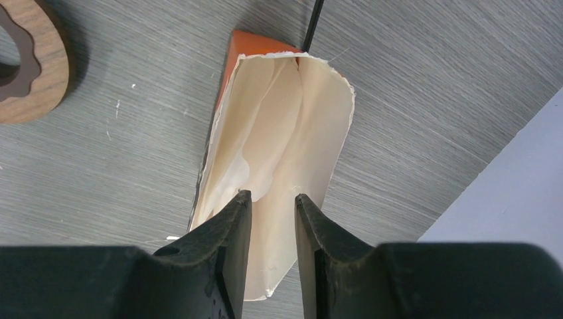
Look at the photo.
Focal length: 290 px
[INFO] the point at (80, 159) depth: 9.8 in
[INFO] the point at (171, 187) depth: 11.0 in
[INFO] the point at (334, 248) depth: 3.0 in
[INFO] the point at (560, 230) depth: 11.1 in
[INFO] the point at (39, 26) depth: 7.0 in
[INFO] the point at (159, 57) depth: 8.7 in
